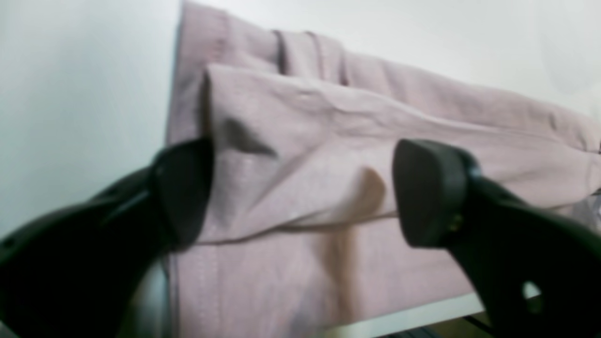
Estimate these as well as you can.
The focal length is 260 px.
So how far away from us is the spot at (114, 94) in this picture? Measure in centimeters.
9.8 cm
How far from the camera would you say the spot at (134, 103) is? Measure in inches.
4.0 in
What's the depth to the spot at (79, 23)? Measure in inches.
3.6 in
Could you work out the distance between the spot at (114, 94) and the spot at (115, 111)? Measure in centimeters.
0.7 cm
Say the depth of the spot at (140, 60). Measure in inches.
3.9 in
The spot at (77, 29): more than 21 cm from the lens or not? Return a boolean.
false
